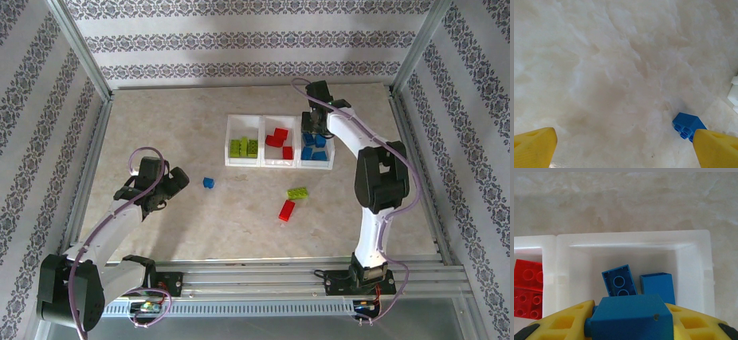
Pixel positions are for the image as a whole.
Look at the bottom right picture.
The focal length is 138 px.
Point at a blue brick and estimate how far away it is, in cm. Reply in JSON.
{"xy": [631, 317], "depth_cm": 6.3}
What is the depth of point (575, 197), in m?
0.190
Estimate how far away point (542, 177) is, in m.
0.192
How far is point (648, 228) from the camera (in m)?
0.187
